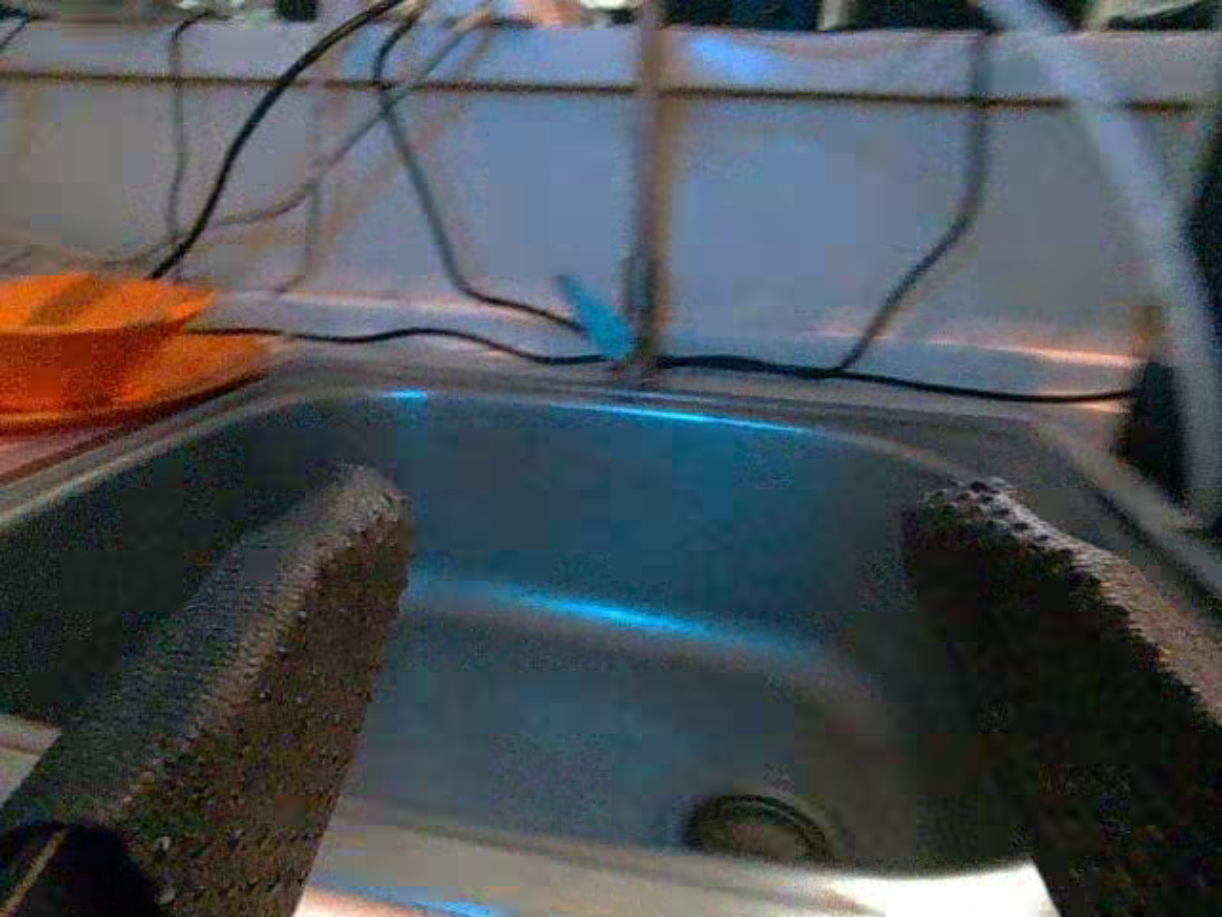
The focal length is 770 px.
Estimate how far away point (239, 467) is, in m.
0.48
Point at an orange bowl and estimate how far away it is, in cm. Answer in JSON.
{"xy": [48, 363], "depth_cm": 42.2}
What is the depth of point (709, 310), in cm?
57.2
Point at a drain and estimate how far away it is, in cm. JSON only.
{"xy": [728, 826], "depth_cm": 42.3}
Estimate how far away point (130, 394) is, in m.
0.47
